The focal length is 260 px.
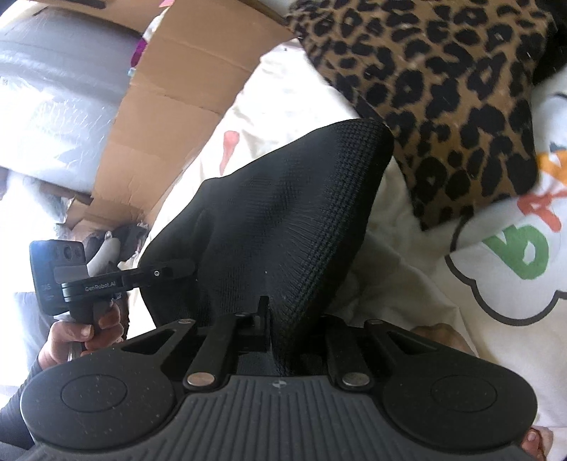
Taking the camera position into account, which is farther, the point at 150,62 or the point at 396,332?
the point at 150,62

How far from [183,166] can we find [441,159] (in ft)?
2.040

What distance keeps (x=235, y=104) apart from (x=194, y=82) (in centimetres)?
9.2

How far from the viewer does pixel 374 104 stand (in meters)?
0.158

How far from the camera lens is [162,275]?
19.4cm

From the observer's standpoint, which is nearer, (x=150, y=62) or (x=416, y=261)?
(x=416, y=261)

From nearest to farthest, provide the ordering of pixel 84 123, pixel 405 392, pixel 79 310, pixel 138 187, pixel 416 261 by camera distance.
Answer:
pixel 405 392 < pixel 416 261 < pixel 79 310 < pixel 84 123 < pixel 138 187

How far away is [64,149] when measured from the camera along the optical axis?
0.540 meters

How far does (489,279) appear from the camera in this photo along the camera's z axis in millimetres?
116

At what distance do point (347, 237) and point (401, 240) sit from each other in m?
0.095

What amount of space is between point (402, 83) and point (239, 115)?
314mm

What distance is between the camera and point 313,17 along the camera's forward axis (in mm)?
168

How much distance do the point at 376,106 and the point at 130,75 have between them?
60.3 centimetres

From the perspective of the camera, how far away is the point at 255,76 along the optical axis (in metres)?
0.352

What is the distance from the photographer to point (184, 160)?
613 mm

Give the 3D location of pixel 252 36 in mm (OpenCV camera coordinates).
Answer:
(-44, -321, 326)

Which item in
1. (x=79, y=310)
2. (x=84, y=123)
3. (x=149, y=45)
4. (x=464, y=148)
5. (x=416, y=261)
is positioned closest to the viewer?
(x=464, y=148)

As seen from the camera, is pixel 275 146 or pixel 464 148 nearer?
pixel 464 148

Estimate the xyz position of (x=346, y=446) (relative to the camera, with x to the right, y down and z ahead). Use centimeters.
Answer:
(1.2, 3.9, 3.8)

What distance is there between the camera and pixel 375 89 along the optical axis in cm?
15.0

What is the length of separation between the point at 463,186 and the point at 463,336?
88 mm

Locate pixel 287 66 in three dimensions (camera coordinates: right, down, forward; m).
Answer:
(0.009, -0.232, 0.302)

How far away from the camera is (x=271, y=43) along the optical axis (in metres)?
0.344
